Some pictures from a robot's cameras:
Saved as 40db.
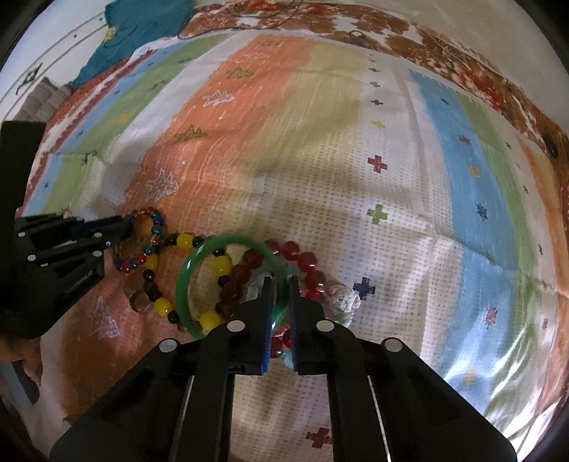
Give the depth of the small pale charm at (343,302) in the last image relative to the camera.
133mm

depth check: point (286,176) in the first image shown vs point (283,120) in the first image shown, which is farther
point (283,120) in the first image shown

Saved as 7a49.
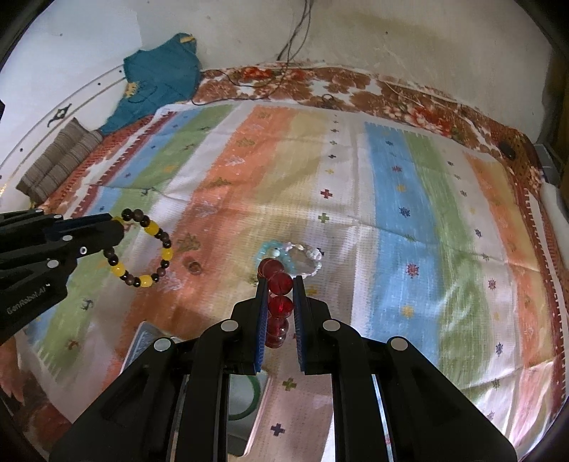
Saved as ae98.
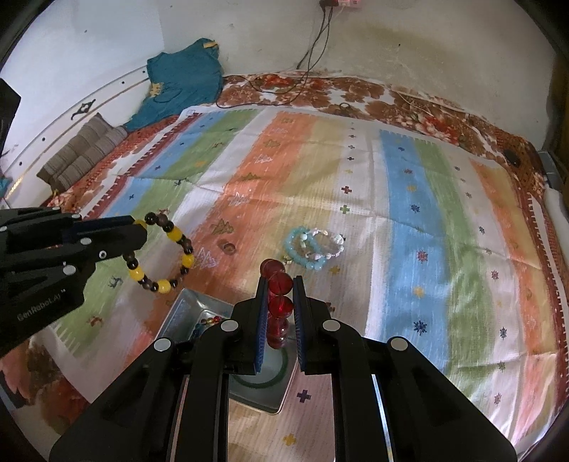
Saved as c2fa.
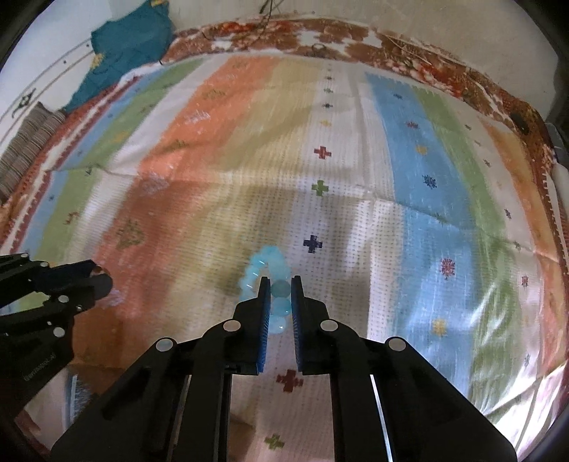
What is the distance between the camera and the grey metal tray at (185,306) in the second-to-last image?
222mm

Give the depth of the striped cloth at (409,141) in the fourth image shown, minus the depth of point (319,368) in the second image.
189mm

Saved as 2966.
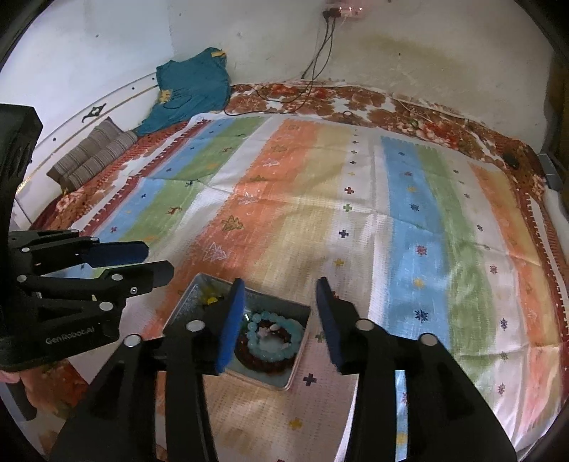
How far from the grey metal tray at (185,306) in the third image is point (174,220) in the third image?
197mm

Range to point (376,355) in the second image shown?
66mm

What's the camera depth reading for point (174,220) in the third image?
364mm

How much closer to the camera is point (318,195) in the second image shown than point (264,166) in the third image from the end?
98mm

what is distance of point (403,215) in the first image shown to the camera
157mm

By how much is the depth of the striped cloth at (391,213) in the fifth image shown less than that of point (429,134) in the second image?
141mm

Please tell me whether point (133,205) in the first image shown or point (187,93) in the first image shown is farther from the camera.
point (187,93) in the first image shown

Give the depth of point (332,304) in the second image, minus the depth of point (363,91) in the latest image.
-498mm

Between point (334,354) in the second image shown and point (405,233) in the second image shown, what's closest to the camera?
point (334,354) in the second image shown

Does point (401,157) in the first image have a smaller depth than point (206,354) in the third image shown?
no

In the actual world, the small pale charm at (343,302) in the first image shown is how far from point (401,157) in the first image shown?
150mm

